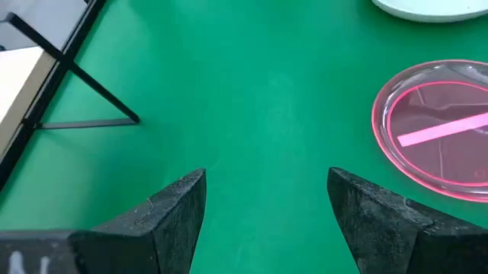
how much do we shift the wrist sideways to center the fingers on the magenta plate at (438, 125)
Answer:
Right by 19.2 cm.
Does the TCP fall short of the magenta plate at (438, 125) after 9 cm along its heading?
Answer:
Yes.
